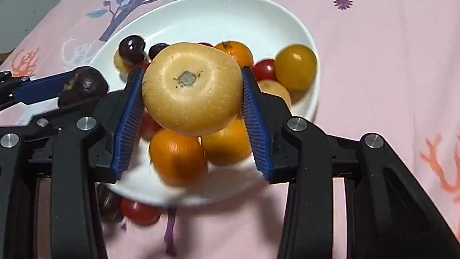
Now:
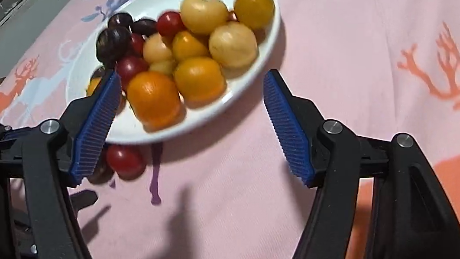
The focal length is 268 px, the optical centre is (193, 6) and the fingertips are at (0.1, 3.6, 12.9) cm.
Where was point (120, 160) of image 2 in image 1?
[132, 211]
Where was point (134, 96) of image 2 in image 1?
[155, 150]
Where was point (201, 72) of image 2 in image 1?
[230, 135]
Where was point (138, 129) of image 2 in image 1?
[155, 184]
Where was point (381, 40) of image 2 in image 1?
[409, 115]
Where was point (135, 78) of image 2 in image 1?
[159, 134]
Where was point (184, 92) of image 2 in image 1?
[208, 149]
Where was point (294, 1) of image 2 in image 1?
[327, 47]
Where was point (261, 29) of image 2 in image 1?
[299, 90]
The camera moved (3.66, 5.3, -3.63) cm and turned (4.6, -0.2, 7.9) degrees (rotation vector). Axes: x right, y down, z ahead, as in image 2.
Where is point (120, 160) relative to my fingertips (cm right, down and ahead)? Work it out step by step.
Match in image 1: (132, 211)
Lens distortion: too large to triangulate
Depth ≈ 18.0 cm
Right of the camera ≈ -5.7 cm
Down from the camera ≈ 12.2 cm
Offset = (right, down, depth) - fingertips = (-5.7, 12.2, 18.0) - (0.1, 3.6, 12.9) = (-5.8, 8.6, 5.1) cm
Would closing now pinch that exact spot? no
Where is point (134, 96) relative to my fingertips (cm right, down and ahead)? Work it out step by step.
Match in image 1: (155, 150)
Lens distortion: too large to triangulate
Depth ≈ 19.9 cm
Right of the camera ≈ -4.6 cm
Down from the camera ≈ 7.1 cm
Offset = (right, down, depth) - fingertips = (-4.6, 7.1, 19.9) - (0.1, 3.6, 12.9) = (-4.7, 3.5, 7.0) cm
Would closing now pinch that exact spot? no
